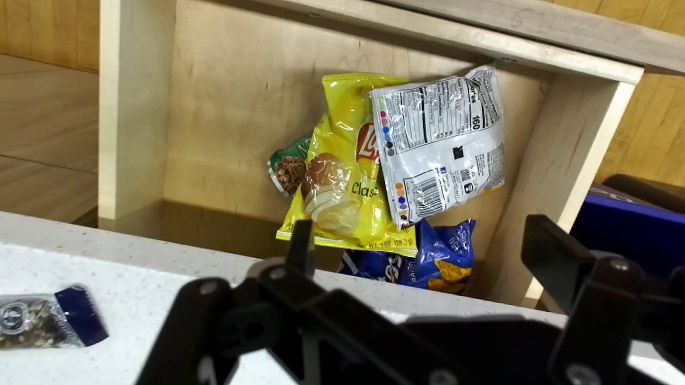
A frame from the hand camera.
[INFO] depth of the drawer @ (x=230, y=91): 14.5 in
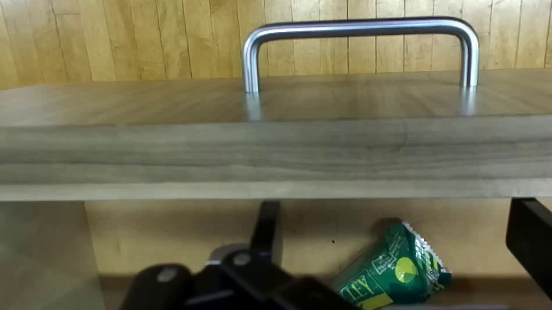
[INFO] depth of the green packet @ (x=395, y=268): 8.7 in
